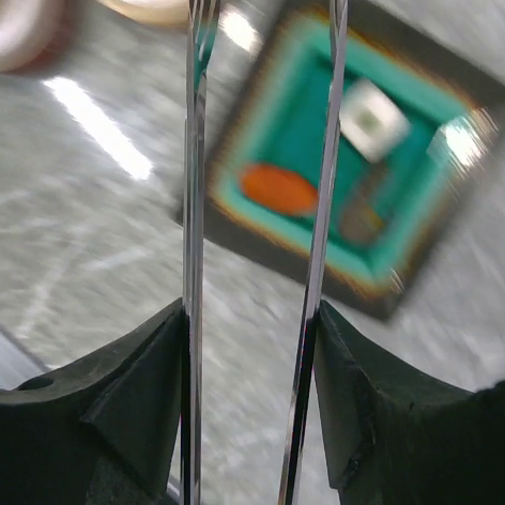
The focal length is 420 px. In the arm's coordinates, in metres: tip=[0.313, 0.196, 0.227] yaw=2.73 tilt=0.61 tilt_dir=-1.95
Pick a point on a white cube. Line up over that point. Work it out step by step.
White cube: pixel (376, 125)
Going straight down, the gripper lands at: (268, 212)
Gap right in the picture ≈ 0.079 m
Gap up in the picture ≈ 0.066 m
Picture right, in the arm's axes = (cos(yaw), sin(yaw)) = (cos(2.73), sin(2.73)) = (-0.916, 0.400)
Picture up, in the arm's axes = (-sin(yaw), cos(yaw)) = (-0.400, -0.916)
Move = gap right × picture right + gap up × picture up = 0.079 × (-0.916, 0.400) + 0.066 × (-0.400, -0.916) = (-0.099, -0.029) m
Goal = tip + move = (0.313, 0.196) + (-0.099, -0.029) = (0.214, 0.167) m
Length of the move = √((-0.099)² + (-0.029)²) = 0.103 m
Lined up before moving (within 0.02 m)? 0.103 ≥ 0.02, so no
